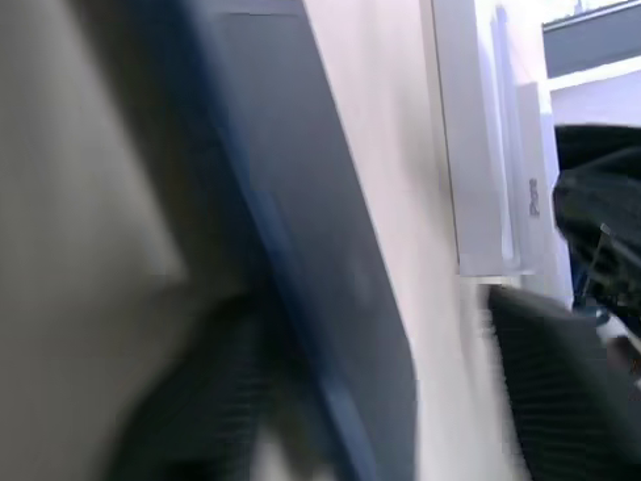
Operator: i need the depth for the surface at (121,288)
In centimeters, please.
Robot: About 7.7 centimeters.
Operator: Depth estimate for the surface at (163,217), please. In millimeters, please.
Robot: About 83 millimeters.
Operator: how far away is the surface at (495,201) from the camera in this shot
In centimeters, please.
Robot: About 23.9 centimeters.
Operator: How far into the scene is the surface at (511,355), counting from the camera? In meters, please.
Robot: About 0.086 meters.
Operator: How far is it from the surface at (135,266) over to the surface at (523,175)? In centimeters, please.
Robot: About 34.1 centimeters.
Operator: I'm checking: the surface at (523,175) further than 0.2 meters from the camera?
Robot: Yes.
